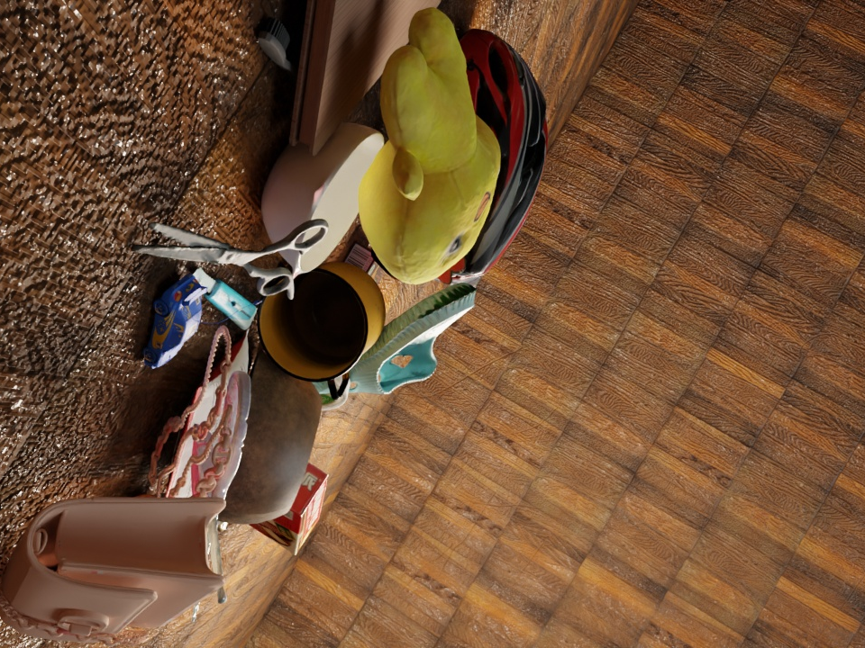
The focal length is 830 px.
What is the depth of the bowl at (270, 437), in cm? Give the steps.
Edge pixels: (269, 356), (232, 523)
Physical size parallel to the image plane ≈ 16.1 cm
Apparent size = √((269 - 232)² + (523 - 356)²) = 171 px
Depth = focal length × physical size / apparent size = 830 × 16.1 / 171 = 78.1 cm
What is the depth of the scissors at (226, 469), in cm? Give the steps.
Edge pixels: (241, 371), (209, 563)
Physical size parallel to the image plane ≈ 12.9 cm
Apparent size = √((241 - 209)² + (563 - 371)²) = 195 px
Depth = focal length × physical size / apparent size = 830 × 12.9 / 195 = 54.9 cm
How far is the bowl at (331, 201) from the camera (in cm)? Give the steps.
Edge pixels: (353, 124), (299, 271)
Physical size parallel to the image plane ≈ 11.4 cm
Apparent size = √((353 - 299)² + (271 - 124)²) = 157 px
Depth = focal length × physical size / apparent size = 830 × 11.4 / 157 = 60.3 cm
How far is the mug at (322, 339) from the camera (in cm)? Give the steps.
Edge pixels: (355, 266), (286, 374)
Physical size parallel to the image plane ≈ 11.8 cm
Apparent size = √((355 - 286)² + (374 - 266)²) = 128 px
Depth = focal length × physical size / apparent size = 830 × 11.8 / 128 = 76.5 cm
